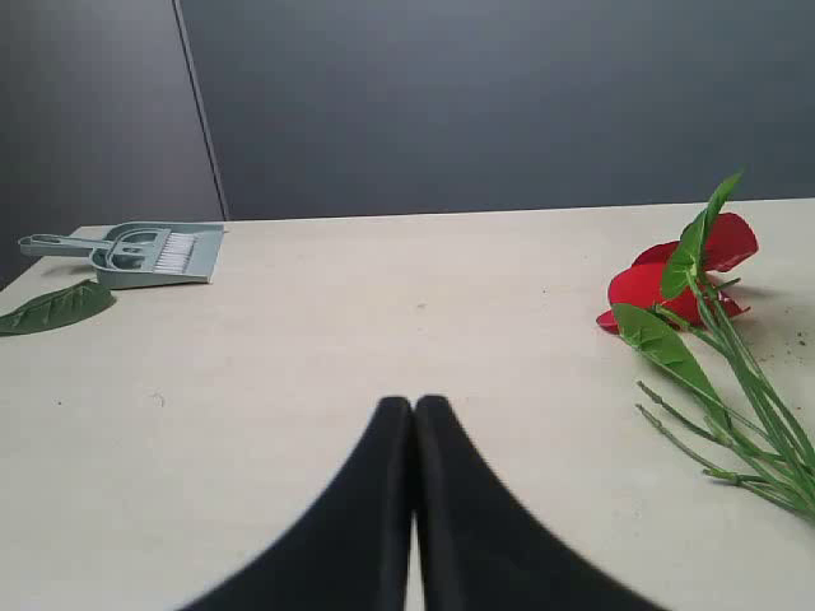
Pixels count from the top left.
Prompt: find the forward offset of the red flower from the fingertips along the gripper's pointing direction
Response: 35.0 cm

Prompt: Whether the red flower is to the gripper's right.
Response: yep

